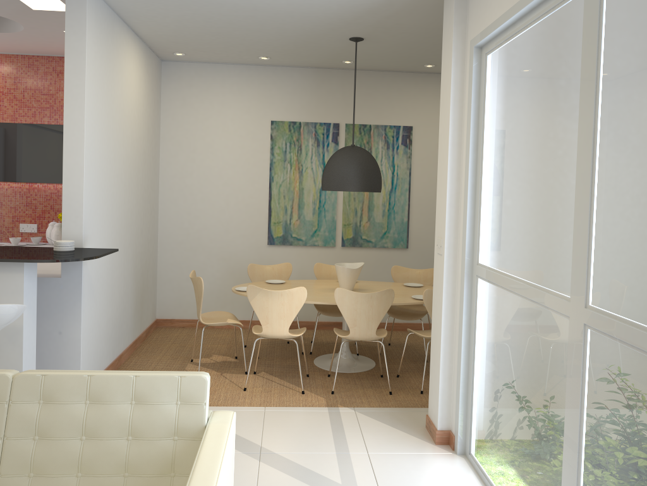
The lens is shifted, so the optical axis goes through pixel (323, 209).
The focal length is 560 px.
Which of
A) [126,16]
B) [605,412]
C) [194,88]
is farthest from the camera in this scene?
[194,88]

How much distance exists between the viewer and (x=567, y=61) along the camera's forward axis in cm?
250

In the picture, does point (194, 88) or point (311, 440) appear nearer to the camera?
point (311, 440)

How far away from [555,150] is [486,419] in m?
1.71

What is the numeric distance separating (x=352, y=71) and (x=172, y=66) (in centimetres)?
215

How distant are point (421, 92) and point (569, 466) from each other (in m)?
5.18

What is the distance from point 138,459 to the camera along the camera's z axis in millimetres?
2211

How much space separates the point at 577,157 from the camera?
235 centimetres

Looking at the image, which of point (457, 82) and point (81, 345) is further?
point (81, 345)

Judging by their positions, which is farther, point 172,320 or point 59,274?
point 172,320

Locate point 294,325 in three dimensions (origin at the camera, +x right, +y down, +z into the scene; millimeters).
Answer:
(-360, 1417, 6862)

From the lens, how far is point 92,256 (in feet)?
12.3

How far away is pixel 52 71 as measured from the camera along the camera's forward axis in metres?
6.59

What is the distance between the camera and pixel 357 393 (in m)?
4.76

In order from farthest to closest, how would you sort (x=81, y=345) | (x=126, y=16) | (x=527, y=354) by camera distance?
(x=126, y=16), (x=81, y=345), (x=527, y=354)

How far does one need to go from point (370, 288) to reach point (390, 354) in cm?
80

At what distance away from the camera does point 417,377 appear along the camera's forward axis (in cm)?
522

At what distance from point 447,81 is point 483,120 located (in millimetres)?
466

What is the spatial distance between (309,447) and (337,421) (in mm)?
485

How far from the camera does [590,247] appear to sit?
7.38ft

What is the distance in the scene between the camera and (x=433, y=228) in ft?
22.8

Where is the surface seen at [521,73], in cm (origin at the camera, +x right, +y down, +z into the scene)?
(106, -73, 298)

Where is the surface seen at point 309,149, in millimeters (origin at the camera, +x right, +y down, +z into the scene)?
(-173, -738, 6790)
